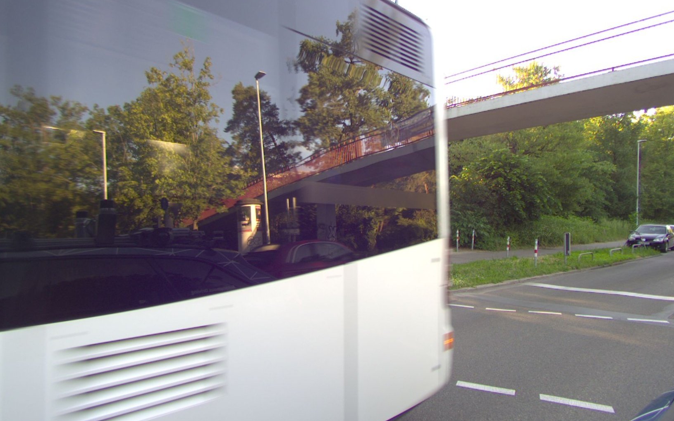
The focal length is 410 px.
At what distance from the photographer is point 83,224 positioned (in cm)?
130

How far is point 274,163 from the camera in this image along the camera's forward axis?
1.94 meters

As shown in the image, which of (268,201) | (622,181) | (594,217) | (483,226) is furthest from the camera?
(622,181)

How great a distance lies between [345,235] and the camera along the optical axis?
215 centimetres

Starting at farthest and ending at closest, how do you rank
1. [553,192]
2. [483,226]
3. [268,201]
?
1. [553,192]
2. [483,226]
3. [268,201]

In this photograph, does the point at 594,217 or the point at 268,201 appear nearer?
the point at 268,201

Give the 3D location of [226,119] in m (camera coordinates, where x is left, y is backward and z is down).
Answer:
(0.48, -1.76, -0.38)

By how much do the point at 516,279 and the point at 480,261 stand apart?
321 centimetres

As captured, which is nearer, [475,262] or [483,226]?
[475,262]

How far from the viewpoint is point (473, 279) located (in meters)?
10.3

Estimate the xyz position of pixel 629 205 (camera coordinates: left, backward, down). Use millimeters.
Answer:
(-25573, -37737, -402)

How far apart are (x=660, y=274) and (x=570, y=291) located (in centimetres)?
511

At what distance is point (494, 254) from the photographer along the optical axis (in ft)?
56.4

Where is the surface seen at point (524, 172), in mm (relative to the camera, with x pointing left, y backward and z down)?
(-9447, -21453, -1816)

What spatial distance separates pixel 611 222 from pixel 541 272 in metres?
25.9

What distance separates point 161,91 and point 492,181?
849 inches

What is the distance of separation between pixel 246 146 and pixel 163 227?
0.49 metres

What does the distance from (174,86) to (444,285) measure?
858cm

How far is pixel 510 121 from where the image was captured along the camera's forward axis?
16.8 meters

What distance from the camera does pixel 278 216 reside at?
6.06ft

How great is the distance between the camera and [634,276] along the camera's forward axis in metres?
11.9

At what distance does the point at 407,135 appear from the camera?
19375mm

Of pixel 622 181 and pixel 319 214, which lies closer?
pixel 319 214
